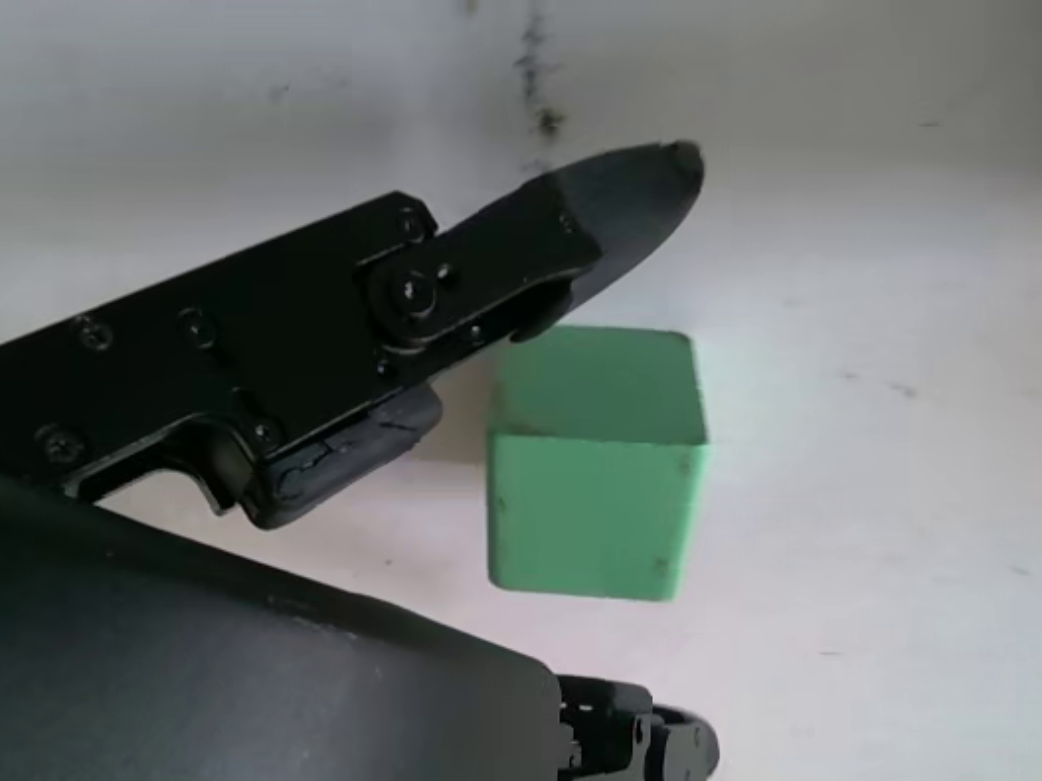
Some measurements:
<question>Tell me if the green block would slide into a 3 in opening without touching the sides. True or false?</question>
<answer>True.</answer>
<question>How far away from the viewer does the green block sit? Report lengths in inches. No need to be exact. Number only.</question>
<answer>6</answer>
